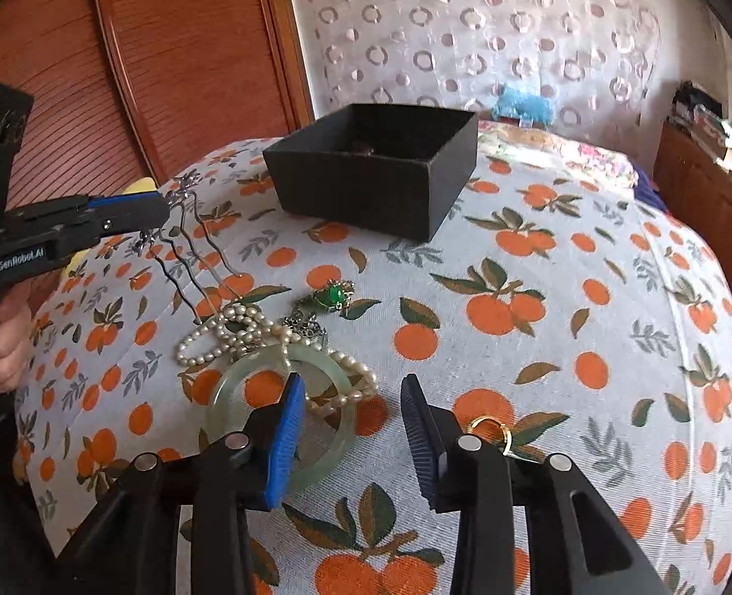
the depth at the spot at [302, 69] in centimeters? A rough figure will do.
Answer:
I'd estimate 178 centimeters.
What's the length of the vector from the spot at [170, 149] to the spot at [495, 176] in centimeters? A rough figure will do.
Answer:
Somewhere around 96 centimeters.
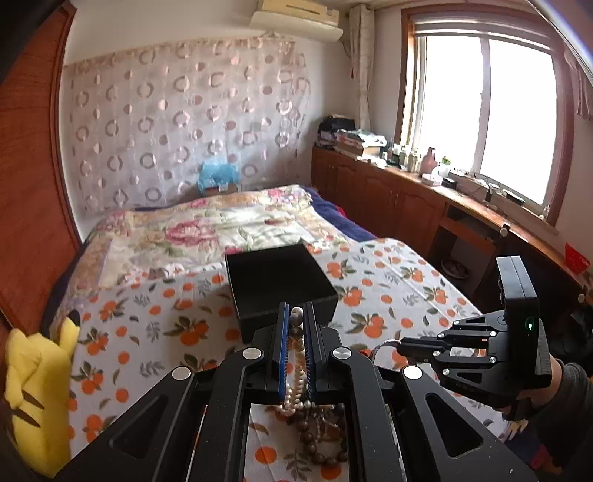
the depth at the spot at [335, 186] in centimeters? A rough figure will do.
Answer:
I'd estimate 202 centimeters.
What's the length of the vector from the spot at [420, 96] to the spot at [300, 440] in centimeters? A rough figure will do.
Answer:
Somewhere around 227 centimeters.
